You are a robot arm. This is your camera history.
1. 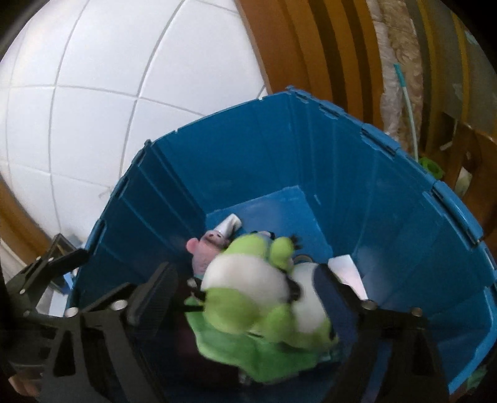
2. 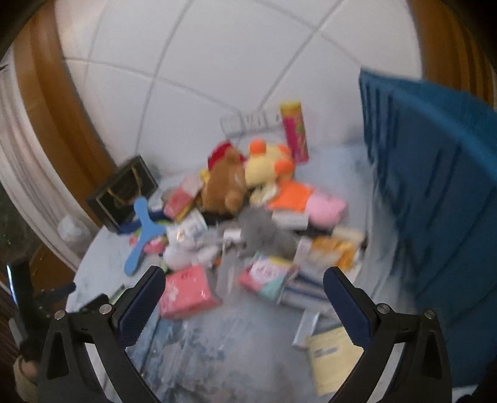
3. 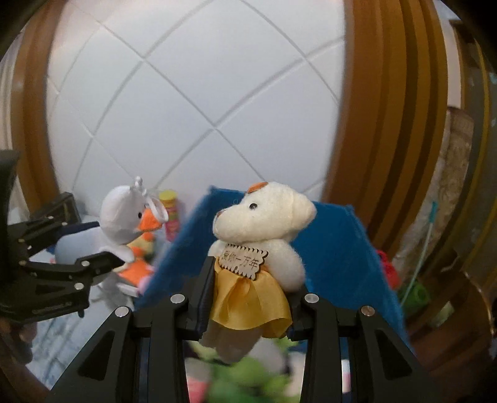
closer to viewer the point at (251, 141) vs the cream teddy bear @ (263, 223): the cream teddy bear @ (263, 223)
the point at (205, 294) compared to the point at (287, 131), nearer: the point at (205, 294)
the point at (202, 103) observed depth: 23 in
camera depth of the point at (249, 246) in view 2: 16 in
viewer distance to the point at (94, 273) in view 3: 4 in
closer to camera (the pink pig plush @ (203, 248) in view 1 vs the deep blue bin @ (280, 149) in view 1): the pink pig plush
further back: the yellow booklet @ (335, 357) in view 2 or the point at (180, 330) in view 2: the point at (180, 330) in view 2
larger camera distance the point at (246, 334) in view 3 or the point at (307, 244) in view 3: the point at (307, 244) in view 3
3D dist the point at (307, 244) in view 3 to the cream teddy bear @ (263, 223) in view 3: 20 in
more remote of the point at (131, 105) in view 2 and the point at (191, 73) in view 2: the point at (131, 105) in view 2
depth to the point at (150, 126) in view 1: 24 in
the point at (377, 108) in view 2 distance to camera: 10 in
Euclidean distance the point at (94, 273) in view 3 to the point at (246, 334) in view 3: 4 in
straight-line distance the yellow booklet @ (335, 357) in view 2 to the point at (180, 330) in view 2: 11 in
